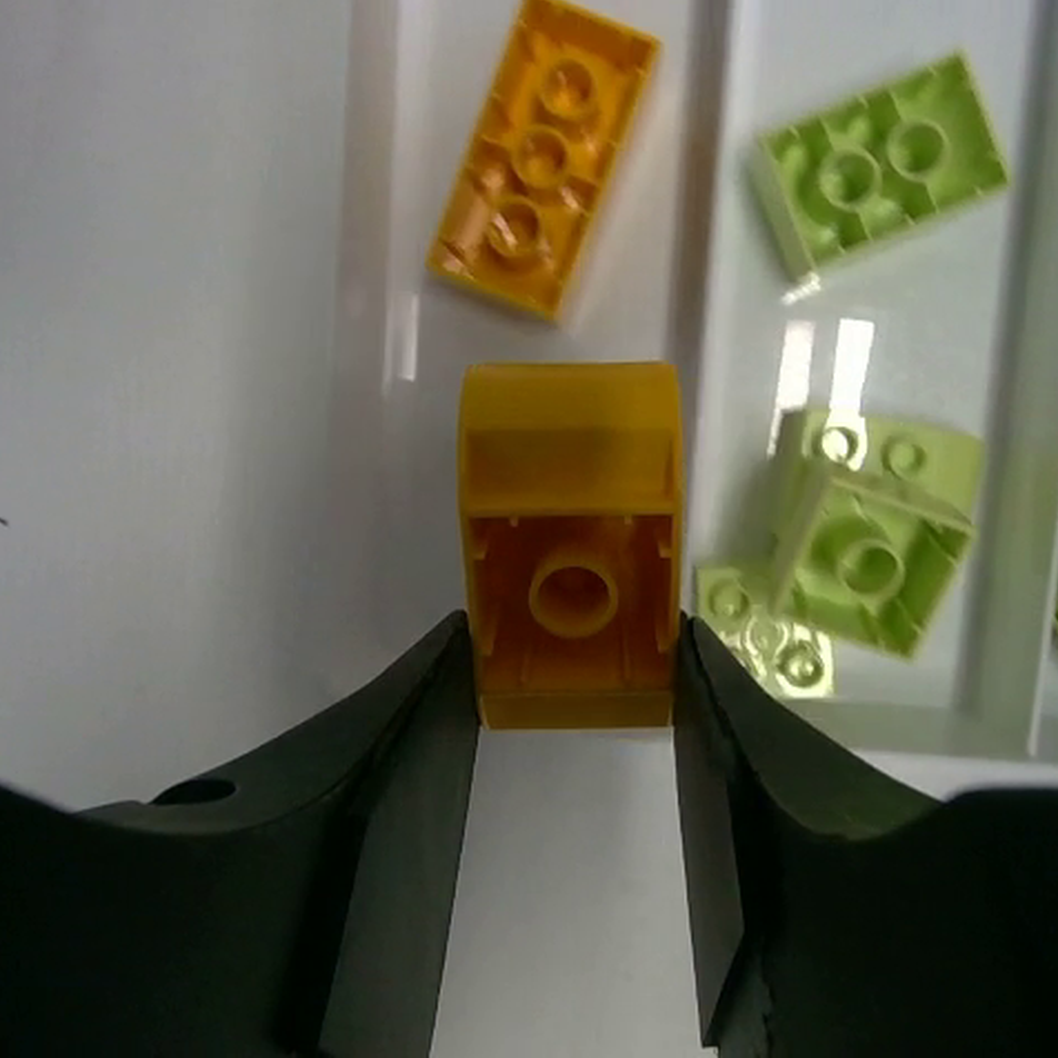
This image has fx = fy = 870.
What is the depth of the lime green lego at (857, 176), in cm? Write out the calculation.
Actual size ≈ 5.0 cm
Opposite edges: (768, 214), (987, 122)
Size in pixels = √((987 - 768)² + (214 - 122)²) = 238 px
Distance from the camera = focal length · actual size / size in pixels = 870 · 5.0 / 238 = 18.3 cm
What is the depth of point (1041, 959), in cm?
3.1
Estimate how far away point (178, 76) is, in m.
0.21
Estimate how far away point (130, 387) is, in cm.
22.4
